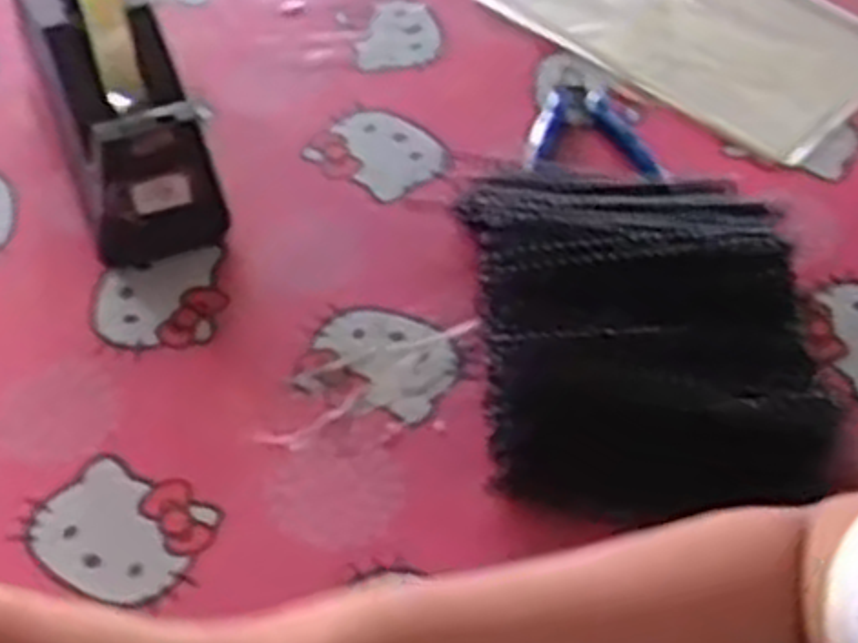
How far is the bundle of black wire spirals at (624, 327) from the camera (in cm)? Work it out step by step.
Edges: (486, 404), (839, 404)
Actual span ≈ 18.5 cm
Span in the image = 839 − 486 = 353 px
Focal length ≈ 1340 px
Distance = focal length × actual span ÷ span in the image = 1340 × 18.5 ÷ 353 = 70.2 cm
